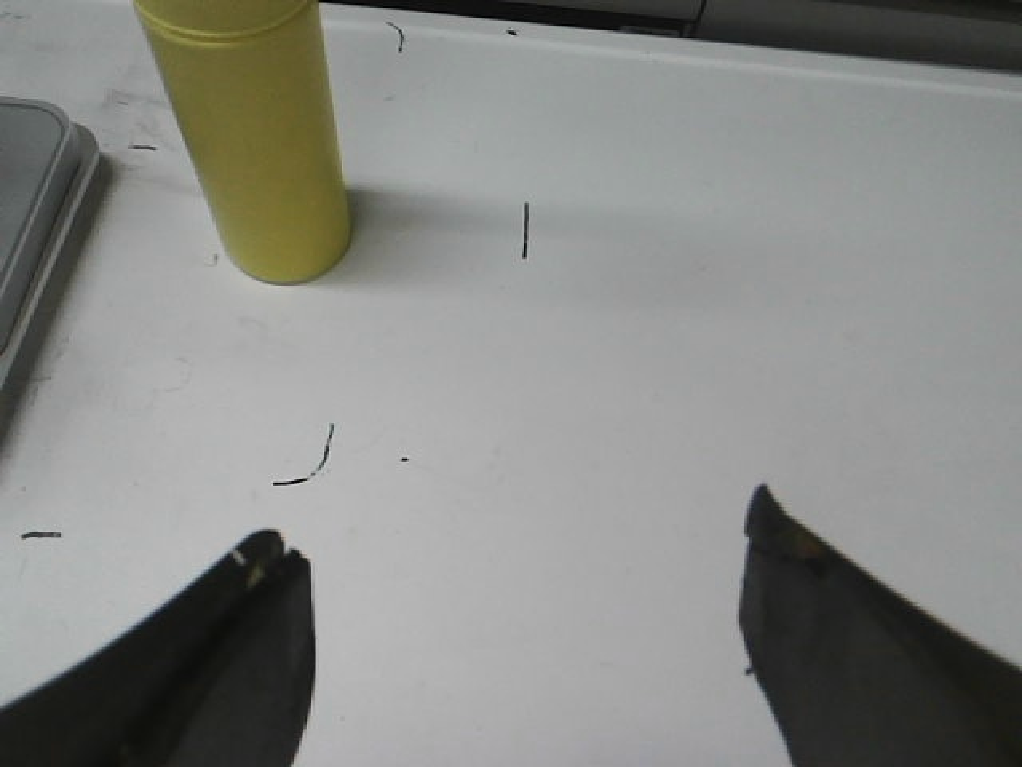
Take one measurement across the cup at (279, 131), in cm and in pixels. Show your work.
True size ≈ 5.8 cm
Edges: (187, 145), (334, 124)
Apparent size = √((334 − 187)² + (145 − 124)²) = 148 px
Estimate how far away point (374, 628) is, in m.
0.32
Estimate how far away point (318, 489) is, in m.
0.34
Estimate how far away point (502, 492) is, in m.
0.35
